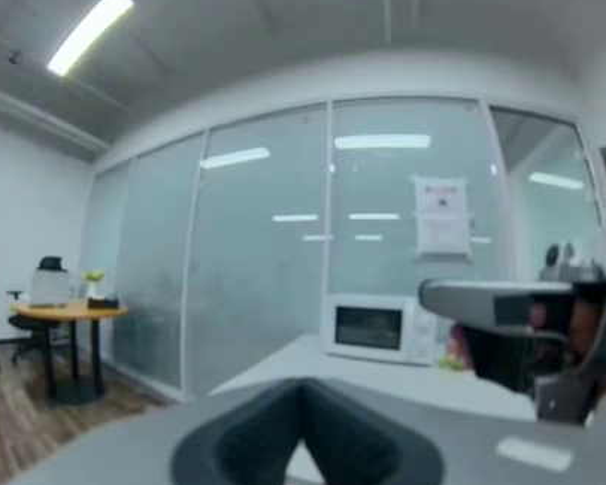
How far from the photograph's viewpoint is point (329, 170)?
4.600 ft

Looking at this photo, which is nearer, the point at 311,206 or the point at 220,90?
the point at 311,206

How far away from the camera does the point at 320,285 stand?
1274 mm

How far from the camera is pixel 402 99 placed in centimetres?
137.8

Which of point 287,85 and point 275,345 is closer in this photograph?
point 275,345

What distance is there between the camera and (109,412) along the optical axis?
1.007 metres

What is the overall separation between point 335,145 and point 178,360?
1950mm

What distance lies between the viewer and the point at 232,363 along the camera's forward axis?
1.328 m

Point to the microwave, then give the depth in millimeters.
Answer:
(373, 326), 788 millimeters

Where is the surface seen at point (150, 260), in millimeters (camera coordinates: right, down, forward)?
(-1323, 130, 1712)

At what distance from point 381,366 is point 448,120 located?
5.017ft

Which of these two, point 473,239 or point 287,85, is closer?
point 473,239

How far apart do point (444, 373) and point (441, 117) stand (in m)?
1.503

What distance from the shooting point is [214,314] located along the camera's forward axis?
143.5cm

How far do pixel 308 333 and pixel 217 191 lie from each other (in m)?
1.208

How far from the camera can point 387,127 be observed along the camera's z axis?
4.471ft

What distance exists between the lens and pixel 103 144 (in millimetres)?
2251

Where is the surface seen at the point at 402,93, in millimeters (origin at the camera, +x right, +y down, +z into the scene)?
(679, -1041, 1360)
